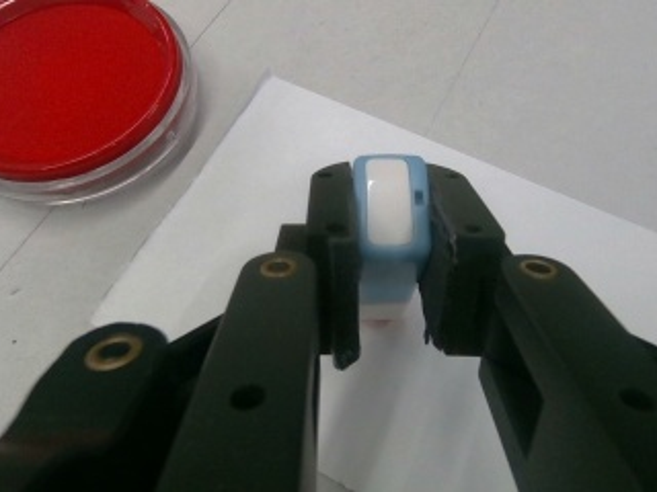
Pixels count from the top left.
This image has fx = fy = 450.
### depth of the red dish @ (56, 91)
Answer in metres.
From where the picture was taken, the red dish @ (56, 91) is about 0.142 metres away.

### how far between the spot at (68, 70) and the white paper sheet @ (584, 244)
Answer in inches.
A straight line from the spot at (68, 70) to the white paper sheet @ (584, 244) would be 6.7 inches long.

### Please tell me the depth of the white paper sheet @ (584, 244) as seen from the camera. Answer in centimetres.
Seen from the camera, the white paper sheet @ (584, 244) lies at a depth of 13.2 centimetres.

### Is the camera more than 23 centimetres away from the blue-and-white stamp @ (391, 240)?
no

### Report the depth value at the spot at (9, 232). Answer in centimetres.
The depth of the spot at (9, 232) is 13.8 centimetres.

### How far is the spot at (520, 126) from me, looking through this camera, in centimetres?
The distance between the lens and the spot at (520, 126) is 14.8 centimetres.

